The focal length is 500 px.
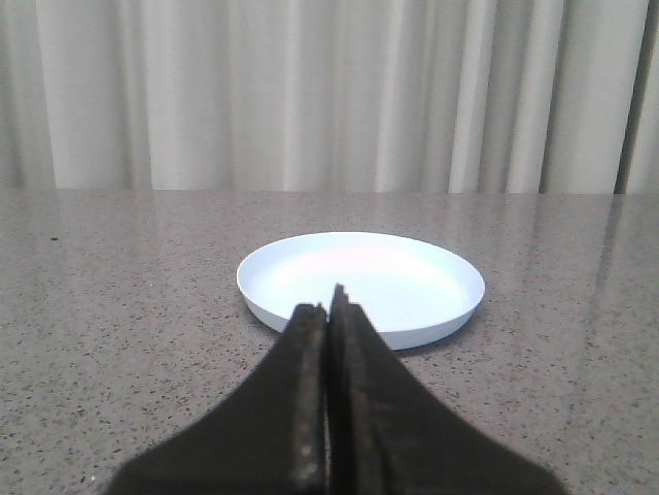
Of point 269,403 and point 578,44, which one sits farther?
point 578,44

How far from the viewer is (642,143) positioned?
2.401 ft

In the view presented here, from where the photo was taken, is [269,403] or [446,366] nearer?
[269,403]

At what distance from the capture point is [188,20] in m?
0.638

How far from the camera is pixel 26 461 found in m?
0.224

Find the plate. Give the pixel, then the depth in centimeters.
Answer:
[442, 308], 37.5 centimeters

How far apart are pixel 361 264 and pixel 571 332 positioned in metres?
0.179

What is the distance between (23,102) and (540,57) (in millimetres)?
687

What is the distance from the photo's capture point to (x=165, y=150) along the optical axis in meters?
0.681

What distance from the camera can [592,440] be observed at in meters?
0.245

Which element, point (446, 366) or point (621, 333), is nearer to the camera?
point (446, 366)

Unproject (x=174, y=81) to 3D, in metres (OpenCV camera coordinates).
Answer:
(-0.200, -0.183, 0.653)

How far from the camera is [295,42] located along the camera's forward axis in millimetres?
653

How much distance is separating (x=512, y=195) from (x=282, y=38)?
0.384m

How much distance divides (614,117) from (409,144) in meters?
0.291

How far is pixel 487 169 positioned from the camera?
0.742 m

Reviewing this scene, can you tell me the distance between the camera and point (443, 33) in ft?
2.225

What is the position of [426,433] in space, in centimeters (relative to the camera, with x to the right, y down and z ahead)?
(1.3, 2.8, 6.8)
